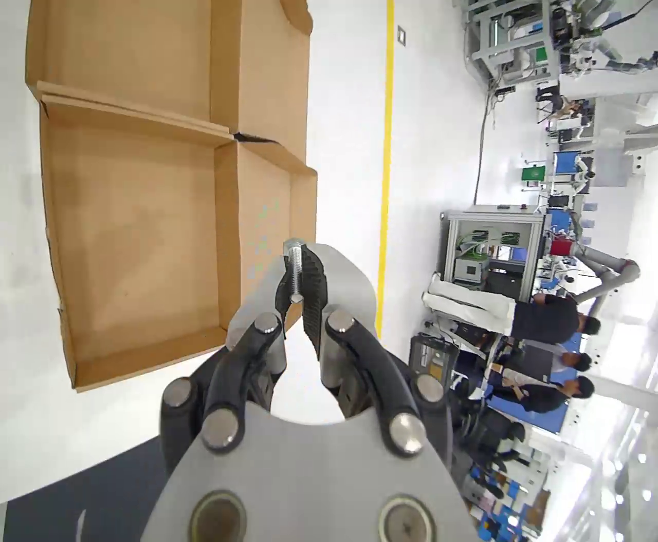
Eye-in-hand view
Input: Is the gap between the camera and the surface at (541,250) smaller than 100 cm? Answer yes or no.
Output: no
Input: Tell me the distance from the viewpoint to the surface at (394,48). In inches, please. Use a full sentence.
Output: The estimated depth of the surface at (394,48) from the camera is 71.1 in.
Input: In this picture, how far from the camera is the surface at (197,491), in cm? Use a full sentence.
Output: Relative to the camera, the surface at (197,491) sits at a depth of 4.7 cm.
